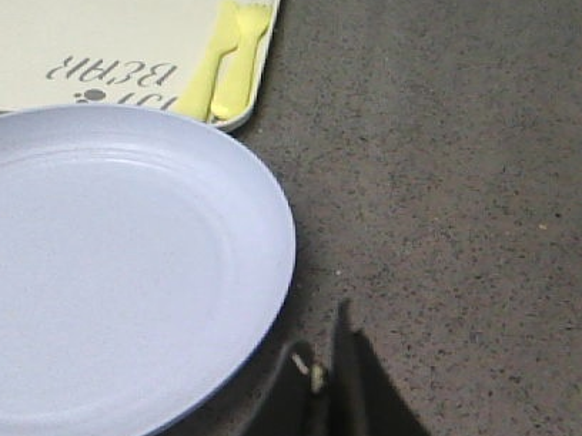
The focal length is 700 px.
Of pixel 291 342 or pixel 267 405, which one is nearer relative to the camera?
pixel 267 405

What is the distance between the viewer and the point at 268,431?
0.085 metres

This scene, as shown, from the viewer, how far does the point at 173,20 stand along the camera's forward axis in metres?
0.537

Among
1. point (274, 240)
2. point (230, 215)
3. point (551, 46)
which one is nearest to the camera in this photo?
point (274, 240)

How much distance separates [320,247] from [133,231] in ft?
0.333

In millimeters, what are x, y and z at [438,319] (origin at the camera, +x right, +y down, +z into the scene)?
(73, 50, 344)

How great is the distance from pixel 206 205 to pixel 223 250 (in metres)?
0.031

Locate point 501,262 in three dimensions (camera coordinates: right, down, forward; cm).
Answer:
(11.2, 2.4, 37.1)

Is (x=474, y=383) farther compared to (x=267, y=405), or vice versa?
(x=474, y=383)

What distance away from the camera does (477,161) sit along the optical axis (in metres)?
0.430

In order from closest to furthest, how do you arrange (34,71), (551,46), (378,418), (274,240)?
(378,418)
(274,240)
(34,71)
(551,46)

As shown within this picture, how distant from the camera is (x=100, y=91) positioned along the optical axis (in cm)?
47.0

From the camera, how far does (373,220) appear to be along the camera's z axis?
39.3cm

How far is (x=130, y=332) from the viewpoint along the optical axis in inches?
13.25

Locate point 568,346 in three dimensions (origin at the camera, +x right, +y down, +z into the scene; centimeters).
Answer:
(13.2, 6.1, 33.4)

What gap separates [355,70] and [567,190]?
172mm

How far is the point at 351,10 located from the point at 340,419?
51.2 centimetres

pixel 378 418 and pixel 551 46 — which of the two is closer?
pixel 378 418

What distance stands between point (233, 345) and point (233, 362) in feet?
0.056

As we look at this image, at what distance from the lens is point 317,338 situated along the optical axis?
33.6 centimetres

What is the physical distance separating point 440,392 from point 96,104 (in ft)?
0.817

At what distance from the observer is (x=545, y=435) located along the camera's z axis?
0.301 m

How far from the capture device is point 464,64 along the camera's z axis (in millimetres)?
508
